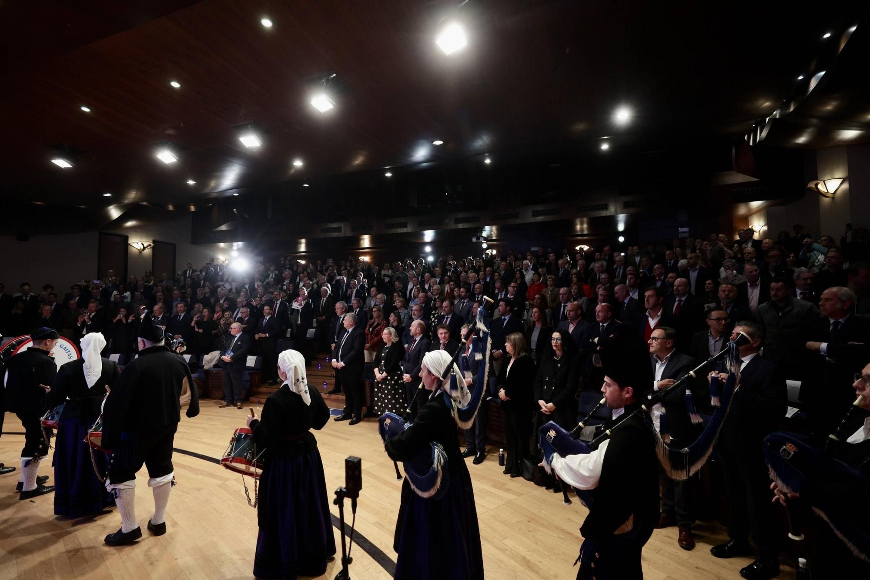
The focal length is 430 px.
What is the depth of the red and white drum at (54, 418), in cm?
393.8
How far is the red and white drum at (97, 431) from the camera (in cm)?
332.2
